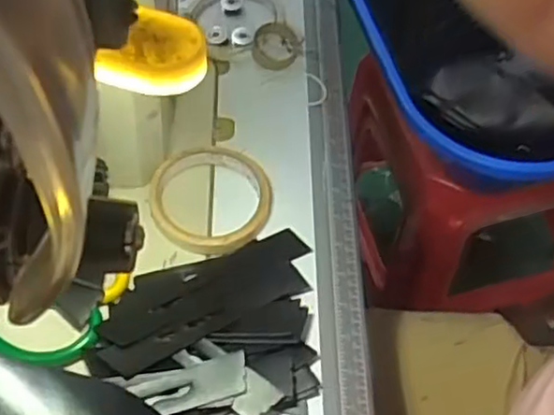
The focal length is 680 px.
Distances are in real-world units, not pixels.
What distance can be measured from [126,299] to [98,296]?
0.063 feet

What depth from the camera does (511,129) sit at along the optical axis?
2.250ft

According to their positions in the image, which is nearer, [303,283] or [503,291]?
[303,283]

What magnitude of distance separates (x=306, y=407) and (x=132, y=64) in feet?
0.958

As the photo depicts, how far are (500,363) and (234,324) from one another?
24.9cm

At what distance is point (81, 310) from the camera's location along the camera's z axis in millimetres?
468

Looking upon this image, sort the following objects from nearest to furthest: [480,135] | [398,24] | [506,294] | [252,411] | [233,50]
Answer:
[252,411]
[233,50]
[480,135]
[398,24]
[506,294]

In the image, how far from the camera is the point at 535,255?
137.3 cm

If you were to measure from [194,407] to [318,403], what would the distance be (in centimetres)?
8.1

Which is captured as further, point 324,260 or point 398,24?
point 398,24

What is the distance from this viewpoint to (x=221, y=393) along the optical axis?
1.437ft

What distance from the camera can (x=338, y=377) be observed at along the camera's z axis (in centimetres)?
46.4

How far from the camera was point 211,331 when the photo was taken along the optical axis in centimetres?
46.6

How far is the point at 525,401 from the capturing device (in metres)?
0.510

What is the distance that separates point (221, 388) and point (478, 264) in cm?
103.8

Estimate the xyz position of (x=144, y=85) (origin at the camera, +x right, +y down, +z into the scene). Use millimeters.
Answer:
(-45, -41, 233)

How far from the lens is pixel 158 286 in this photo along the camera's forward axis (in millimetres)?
489

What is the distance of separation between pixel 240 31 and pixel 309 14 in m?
0.071

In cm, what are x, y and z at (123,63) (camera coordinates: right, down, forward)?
(-5.1, -4.8, 22.8)

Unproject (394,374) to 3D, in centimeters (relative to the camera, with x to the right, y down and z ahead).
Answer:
(11.1, 15.8, 63.8)

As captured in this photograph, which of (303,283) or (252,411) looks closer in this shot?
(252,411)

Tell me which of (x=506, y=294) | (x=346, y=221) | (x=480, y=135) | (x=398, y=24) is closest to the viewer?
(x=346, y=221)

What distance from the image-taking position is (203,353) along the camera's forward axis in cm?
45.7
